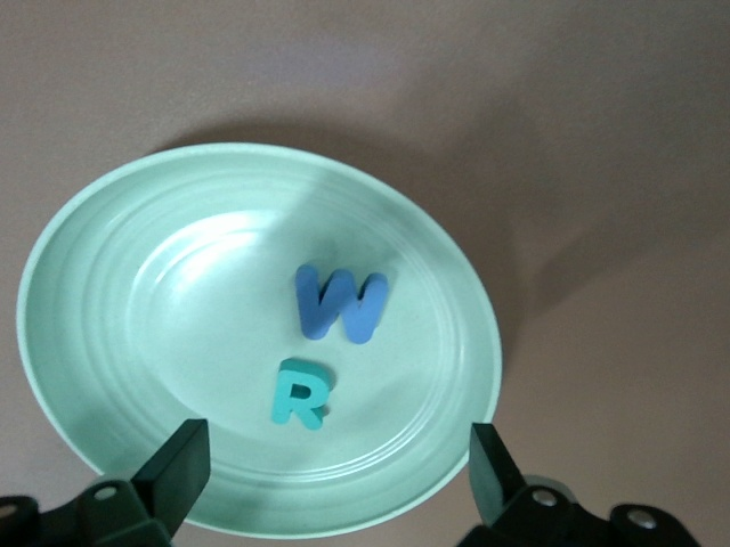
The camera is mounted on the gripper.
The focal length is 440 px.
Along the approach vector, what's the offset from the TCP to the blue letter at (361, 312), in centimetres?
2.8 centimetres
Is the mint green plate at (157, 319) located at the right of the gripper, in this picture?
No
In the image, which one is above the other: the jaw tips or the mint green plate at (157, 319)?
The mint green plate at (157, 319)
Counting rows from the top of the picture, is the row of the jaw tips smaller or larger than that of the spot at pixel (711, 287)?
Larger
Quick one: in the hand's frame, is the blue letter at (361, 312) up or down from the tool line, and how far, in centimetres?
Up by 4.5 centimetres
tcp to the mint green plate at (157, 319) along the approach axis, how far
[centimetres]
3.9 centimetres
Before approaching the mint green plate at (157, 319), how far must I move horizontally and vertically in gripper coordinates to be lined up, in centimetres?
Left by 8.5 centimetres, up by 4.0 centimetres
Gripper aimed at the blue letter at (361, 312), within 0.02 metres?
No
